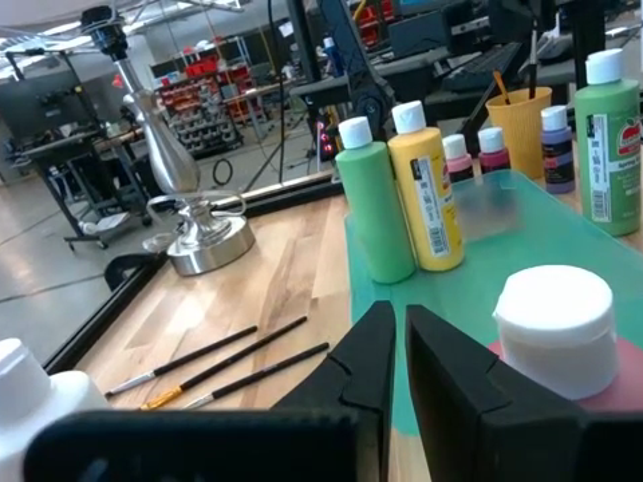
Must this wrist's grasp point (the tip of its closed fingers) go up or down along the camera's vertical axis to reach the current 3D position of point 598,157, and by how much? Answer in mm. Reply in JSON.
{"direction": "up", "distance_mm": 95}

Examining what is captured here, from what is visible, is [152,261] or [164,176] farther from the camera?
[152,261]

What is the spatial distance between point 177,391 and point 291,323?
0.123 m

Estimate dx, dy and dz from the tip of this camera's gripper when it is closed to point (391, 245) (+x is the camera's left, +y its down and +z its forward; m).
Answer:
(-0.050, -0.016, 0.316)

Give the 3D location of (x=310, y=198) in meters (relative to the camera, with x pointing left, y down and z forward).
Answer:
(0.018, -0.072, 0.744)

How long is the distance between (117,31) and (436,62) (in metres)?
0.832

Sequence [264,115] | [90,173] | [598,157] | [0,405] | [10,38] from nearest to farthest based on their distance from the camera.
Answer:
[0,405]
[598,157]
[10,38]
[90,173]
[264,115]

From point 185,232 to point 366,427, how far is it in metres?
0.644

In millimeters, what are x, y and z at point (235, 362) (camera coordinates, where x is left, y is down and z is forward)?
(82, 117, 424)

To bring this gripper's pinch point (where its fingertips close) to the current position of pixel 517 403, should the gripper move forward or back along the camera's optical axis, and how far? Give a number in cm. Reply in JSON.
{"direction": "back", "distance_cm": 5.1}

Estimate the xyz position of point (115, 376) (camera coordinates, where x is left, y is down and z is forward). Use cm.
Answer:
(21.6, 14.4, 47.5)

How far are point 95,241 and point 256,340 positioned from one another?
3479 mm

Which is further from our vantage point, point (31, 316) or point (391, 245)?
point (31, 316)

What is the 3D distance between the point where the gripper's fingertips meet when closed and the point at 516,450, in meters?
0.062

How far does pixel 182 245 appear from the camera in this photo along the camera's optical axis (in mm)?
649

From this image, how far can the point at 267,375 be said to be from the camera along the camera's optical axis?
39.4cm

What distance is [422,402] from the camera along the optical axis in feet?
0.276

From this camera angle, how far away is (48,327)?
8.137ft

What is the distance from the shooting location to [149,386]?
1.414 ft

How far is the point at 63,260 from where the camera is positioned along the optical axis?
3360mm

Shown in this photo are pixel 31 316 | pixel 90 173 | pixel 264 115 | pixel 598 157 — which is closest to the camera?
pixel 598 157

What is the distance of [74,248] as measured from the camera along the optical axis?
3516 mm

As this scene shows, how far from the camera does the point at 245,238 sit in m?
0.653

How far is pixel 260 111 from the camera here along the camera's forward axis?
4.563m

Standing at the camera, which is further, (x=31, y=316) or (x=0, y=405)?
(x=31, y=316)

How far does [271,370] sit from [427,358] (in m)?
0.333

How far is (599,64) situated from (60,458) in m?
0.427
